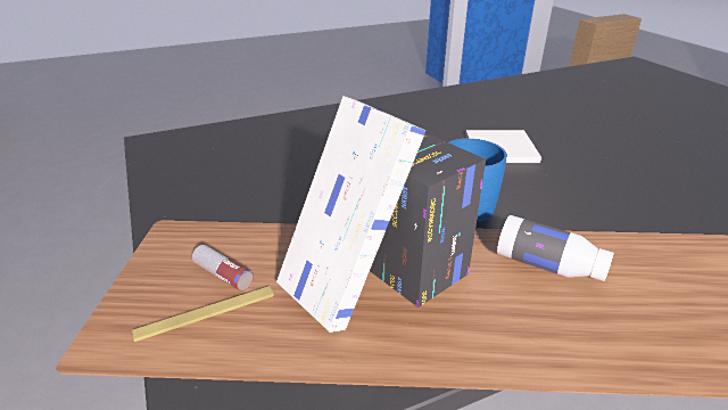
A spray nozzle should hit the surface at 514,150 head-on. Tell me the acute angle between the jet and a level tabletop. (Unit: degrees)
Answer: ~89°
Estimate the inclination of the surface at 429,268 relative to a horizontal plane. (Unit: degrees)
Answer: ~90°
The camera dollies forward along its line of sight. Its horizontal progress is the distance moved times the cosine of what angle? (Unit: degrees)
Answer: ~33°
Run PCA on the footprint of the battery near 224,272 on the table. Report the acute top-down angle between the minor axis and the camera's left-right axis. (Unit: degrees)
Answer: ~53°
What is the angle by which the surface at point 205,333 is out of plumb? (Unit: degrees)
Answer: ~90°
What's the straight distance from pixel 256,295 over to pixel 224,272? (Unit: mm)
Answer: ~40 millimetres
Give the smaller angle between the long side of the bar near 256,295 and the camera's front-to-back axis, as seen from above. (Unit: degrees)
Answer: ~63°
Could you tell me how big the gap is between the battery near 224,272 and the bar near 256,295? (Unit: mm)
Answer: ~6 millimetres
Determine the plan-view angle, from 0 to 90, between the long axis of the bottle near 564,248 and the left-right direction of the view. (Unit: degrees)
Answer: ~31°
